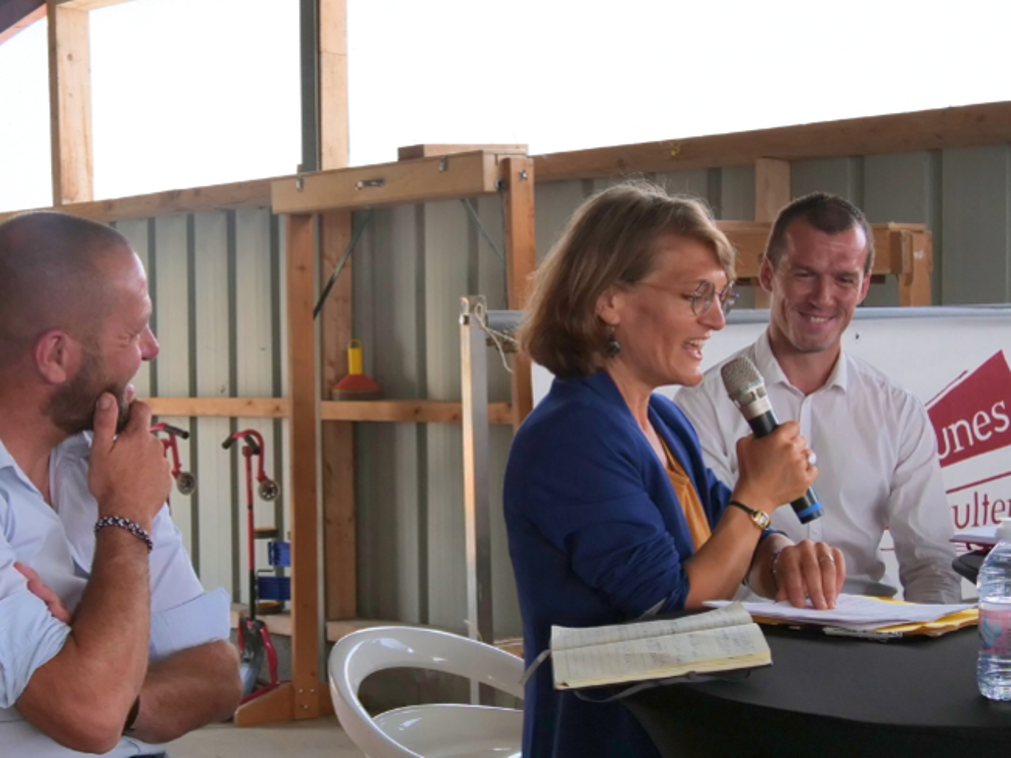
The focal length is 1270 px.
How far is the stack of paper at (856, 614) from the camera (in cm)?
171.2
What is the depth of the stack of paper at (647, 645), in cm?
149.8
